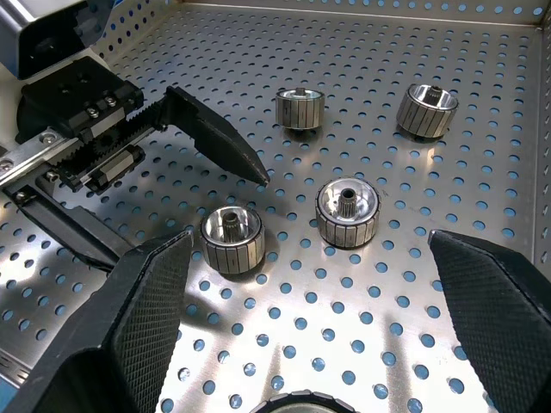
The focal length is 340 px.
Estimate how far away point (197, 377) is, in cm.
16.4
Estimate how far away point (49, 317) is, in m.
0.195
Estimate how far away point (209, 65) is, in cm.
33.9
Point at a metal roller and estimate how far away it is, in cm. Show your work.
Location: (427, 109)
Edges: (402, 99), (451, 122)
Size in the image = sqrt((451 - 402)^2 + (122 - 99)^2) = 54 px
Actual size: about 3.5 cm
Distance = focal length * actual size / size in the image = 340 * 3.5 / 54 = 22.0 cm
